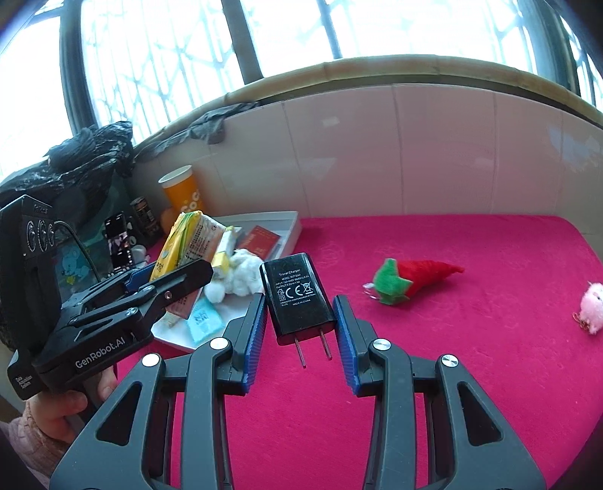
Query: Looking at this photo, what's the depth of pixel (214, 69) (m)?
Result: Roughly 0.529m from the viewpoint.
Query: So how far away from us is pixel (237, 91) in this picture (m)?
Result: It's about 0.394m away.
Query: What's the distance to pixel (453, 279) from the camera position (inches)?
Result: That's 10.6in.
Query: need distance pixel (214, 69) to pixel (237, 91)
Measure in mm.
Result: roughly 293mm
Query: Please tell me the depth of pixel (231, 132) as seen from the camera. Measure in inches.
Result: That's 16.8in.
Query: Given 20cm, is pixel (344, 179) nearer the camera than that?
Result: nope
